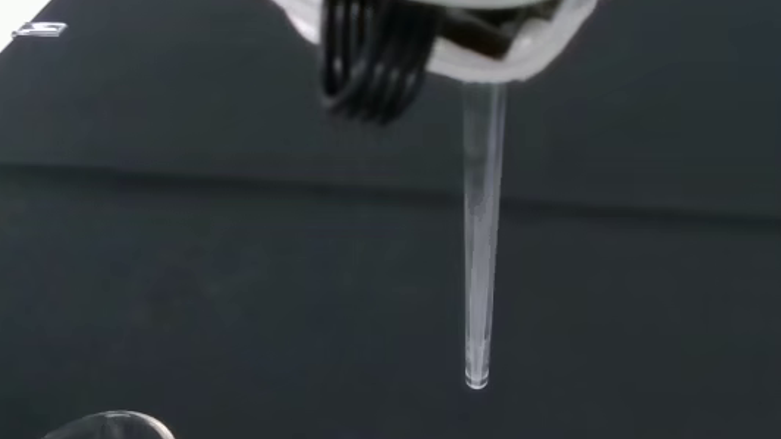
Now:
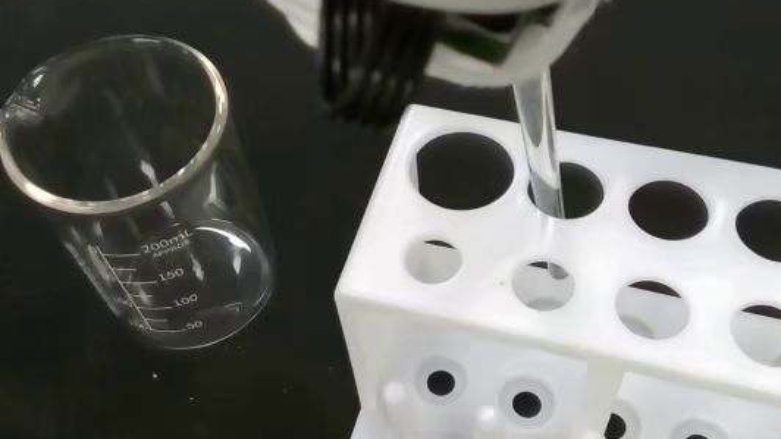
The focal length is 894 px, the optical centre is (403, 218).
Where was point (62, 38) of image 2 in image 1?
[45, 381]
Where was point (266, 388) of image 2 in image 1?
out of view
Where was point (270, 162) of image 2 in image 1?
out of view
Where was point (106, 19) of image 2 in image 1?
[83, 360]
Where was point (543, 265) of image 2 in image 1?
out of view
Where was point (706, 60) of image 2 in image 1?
[576, 358]
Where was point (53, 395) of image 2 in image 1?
out of view
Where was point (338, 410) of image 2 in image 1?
out of view
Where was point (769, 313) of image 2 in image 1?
out of view
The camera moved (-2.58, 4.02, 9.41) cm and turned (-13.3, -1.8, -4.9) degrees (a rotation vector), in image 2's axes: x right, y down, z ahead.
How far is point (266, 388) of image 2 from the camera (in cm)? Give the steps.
In image 1: out of view, so can't triangulate
Depth by eye ≈ 32.2 cm
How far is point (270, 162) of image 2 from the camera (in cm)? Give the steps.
In image 1: out of view, so can't triangulate
Depth by eye ≈ 38.0 cm
